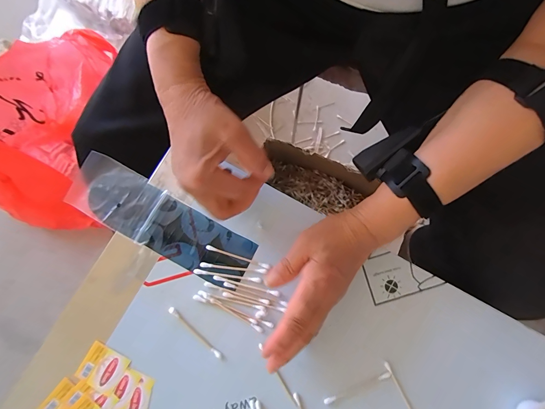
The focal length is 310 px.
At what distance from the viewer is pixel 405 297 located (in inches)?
13.11

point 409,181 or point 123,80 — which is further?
point 123,80

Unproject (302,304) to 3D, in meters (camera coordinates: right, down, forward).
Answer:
(0.026, 0.087, 0.270)

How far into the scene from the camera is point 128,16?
2.130ft

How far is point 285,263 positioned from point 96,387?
9.25 inches

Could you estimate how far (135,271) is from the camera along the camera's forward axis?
347mm

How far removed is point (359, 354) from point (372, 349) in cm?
1.5

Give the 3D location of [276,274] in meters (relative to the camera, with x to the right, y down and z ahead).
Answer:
(0.005, 0.065, 0.292)

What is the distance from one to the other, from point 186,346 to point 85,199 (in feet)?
0.653

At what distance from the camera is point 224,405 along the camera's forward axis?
323 millimetres

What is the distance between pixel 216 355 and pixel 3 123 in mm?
764

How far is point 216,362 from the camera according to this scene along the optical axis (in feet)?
1.073

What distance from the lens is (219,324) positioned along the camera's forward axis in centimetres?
33.3

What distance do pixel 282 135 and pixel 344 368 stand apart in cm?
64.4

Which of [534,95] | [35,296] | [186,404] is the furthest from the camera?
[35,296]

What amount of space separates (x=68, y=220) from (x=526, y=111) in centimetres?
76.9

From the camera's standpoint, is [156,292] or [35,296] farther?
[35,296]

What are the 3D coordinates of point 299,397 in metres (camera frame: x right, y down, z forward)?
(0.028, 0.198, 0.320)

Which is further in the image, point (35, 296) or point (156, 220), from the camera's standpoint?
point (35, 296)

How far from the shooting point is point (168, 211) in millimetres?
357

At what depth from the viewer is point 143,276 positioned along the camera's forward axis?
1.136 feet

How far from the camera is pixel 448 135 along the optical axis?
0.854 feet

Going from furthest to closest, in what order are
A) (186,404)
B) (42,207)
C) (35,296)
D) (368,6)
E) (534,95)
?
(35,296)
(42,207)
(186,404)
(368,6)
(534,95)
